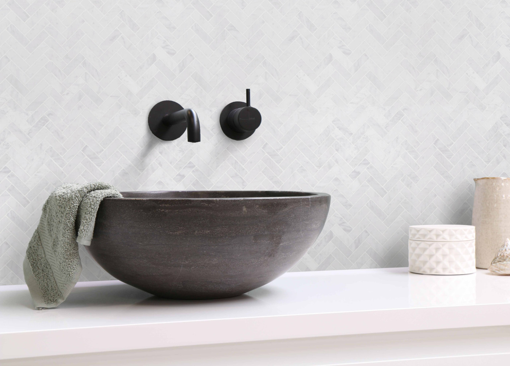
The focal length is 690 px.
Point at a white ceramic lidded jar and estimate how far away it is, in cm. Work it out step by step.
Location: (442, 249)
Opposite edges: (409, 248), (474, 250)
Apparent size = √((474 - 409)² + (250 - 248)²) = 65 px
Physical size ≈ 11.2 cm
Depth = focal length · physical size / apparent size = 690 · 11.2 / 65 = 118.9 cm
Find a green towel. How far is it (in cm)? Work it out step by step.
Location: (62, 241)
Opposite edges: (36, 308), (87, 183)
Apparent size = √((87 - 36)² + (308 - 183)²) = 135 px
Physical size ≈ 19.0 cm
Depth = focal length · physical size / apparent size = 690 · 19.0 / 135 = 97.1 cm
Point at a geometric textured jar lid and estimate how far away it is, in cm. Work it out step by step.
Location: (442, 233)
Opposite edges: (409, 233), (474, 233)
Apparent size = 474 - 409 = 65 px
Physical size ≈ 11.2 cm
Depth = focal length · physical size / apparent size = 690 · 11.2 / 65 = 118.9 cm
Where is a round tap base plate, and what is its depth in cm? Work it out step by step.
Location: (162, 127)
Opposite edges: (160, 101), (171, 140)
Apparent size = √((171 - 160)² + (140 - 101)²) = 41 px
Physical size ≈ 7.0 cm
Depth = focal length · physical size / apparent size = 690 · 7.0 / 41 = 117.8 cm
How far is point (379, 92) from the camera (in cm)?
132.2
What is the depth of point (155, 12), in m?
1.218
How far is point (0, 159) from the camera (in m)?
1.148
